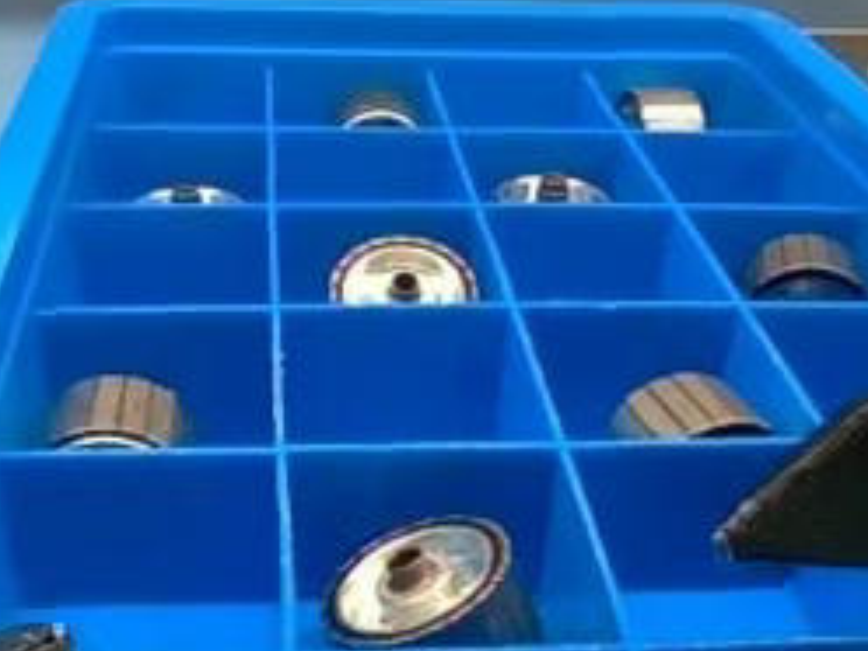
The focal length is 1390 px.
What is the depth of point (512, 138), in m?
0.372
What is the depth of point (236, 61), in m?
0.412
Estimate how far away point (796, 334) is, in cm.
28.9
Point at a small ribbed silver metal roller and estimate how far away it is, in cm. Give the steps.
Pixel: (106, 411)
Opposite edges: (57, 411), (180, 411)
Size in pixels = 180 - 57 = 123 px
Physical size: about 2.2 cm
Depth = focal length * physical size / size in pixels = 1390 * 2.2 / 123 = 24.9 cm
